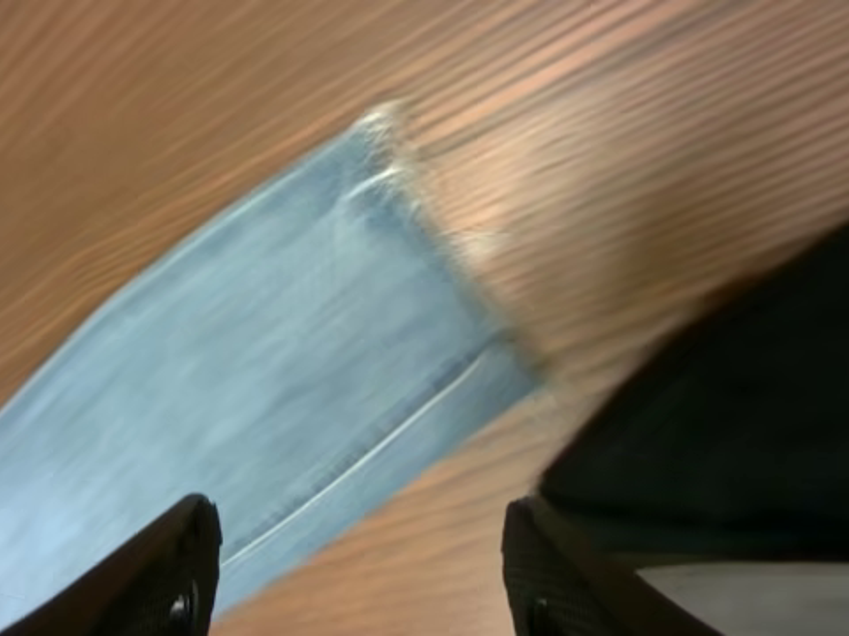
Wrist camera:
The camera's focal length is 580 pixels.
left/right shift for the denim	Left by 32 mm
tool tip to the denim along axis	153 mm
